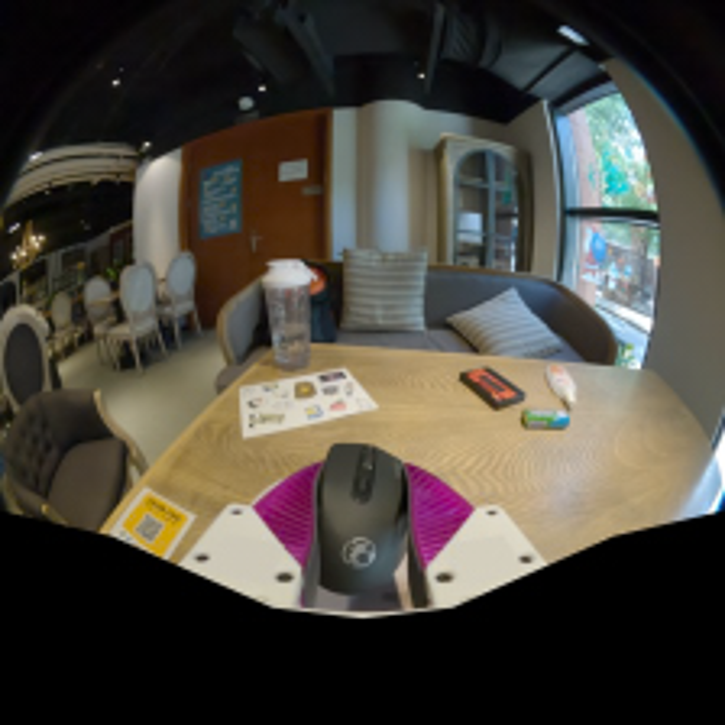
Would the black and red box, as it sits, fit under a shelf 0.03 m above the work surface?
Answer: yes
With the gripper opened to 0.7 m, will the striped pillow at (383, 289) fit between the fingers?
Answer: yes
